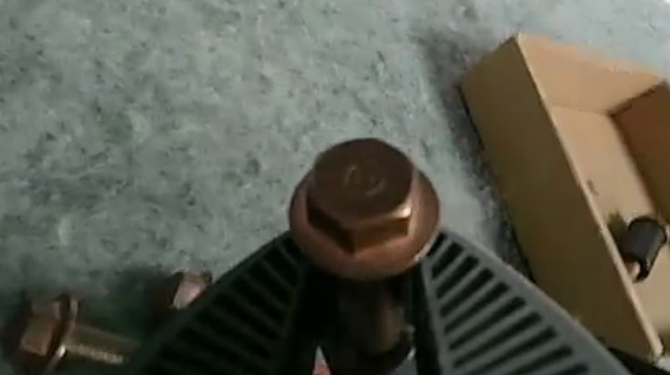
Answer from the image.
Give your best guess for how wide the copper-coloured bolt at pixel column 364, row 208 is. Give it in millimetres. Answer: 20 millimetres.
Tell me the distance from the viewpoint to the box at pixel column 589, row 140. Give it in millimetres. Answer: 416 millimetres.
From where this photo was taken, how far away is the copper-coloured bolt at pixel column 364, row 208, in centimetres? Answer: 10.7 centimetres.
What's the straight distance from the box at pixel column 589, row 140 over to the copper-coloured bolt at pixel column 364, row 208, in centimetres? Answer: 32.9 centimetres.
